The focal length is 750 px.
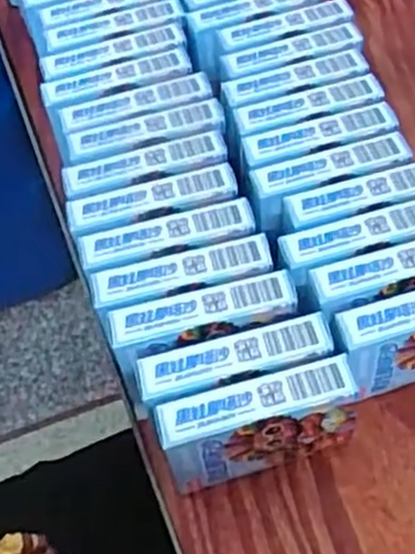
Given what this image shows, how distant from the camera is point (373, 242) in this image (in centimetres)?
38.3

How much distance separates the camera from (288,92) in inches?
17.53

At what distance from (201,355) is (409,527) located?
0.13m

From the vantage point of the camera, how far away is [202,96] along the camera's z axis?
44.6 centimetres

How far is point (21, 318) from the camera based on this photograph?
1.20 metres

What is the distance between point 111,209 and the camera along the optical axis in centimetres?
40.7

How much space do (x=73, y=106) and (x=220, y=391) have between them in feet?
0.68

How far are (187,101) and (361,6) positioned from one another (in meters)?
0.22

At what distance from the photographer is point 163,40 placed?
18.83 inches

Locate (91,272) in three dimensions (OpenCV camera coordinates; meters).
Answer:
(-0.059, -0.003, 0.387)

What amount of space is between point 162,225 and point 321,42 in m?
0.17

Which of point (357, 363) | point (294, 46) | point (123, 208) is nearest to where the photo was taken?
point (357, 363)

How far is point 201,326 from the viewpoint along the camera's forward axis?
367 mm

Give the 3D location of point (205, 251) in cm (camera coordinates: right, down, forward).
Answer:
(-0.1, -1.4, 38.8)

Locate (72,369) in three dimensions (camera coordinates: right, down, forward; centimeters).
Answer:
(-20.0, 13.6, 115.7)

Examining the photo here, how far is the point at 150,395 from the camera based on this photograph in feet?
1.15

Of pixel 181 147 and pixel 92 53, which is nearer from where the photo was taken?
pixel 181 147

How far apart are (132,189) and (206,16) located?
0.15 m

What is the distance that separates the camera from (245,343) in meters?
0.36

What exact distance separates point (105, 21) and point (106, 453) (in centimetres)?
59.0

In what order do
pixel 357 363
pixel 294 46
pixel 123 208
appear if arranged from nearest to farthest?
pixel 357 363 → pixel 123 208 → pixel 294 46

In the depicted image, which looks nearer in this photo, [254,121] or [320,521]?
[320,521]

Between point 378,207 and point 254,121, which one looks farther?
point 254,121
